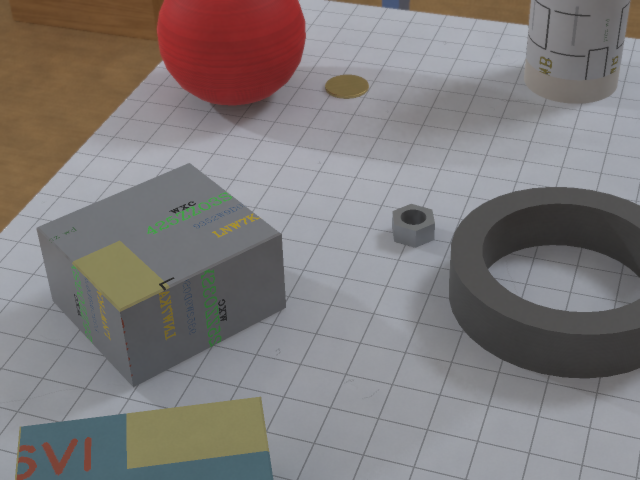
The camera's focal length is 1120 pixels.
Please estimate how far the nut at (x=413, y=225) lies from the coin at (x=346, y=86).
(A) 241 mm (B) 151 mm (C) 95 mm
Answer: B
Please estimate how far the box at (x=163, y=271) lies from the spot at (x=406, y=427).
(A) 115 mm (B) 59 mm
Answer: A
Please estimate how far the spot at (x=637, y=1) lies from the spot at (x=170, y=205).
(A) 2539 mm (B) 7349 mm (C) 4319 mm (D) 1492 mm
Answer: A
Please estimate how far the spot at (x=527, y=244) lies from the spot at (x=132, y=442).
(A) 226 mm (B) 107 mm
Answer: A
